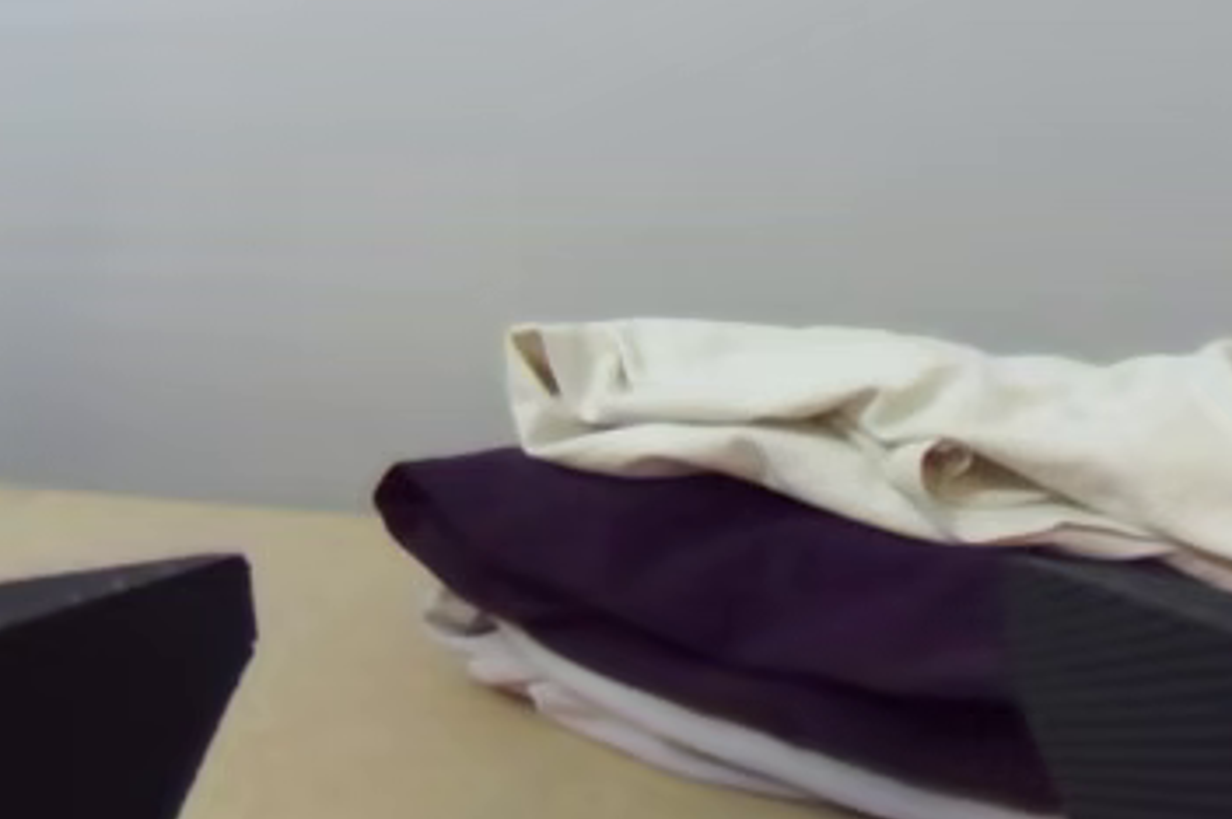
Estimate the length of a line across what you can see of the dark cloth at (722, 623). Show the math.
True size ≈ 6.9 cm
Opposite edges: (700, 708), (759, 488)
Apparent size = sqrt((759 - 700)^2 + (708 - 488)^2) = 228 px
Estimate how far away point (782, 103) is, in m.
0.66
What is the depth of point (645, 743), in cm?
36.4
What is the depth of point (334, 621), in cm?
45.9
